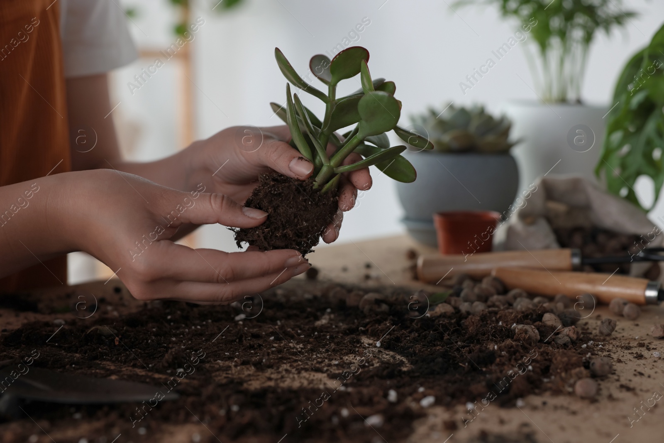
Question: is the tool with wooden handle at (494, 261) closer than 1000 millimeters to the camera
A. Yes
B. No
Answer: A. Yes

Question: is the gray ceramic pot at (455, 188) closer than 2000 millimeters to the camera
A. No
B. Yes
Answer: B. Yes

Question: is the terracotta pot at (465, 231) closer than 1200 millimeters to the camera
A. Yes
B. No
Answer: A. Yes

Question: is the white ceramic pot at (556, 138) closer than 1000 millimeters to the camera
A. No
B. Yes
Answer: B. Yes

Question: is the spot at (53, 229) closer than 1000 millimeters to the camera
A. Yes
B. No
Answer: A. Yes

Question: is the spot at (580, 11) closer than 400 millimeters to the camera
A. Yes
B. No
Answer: B. No

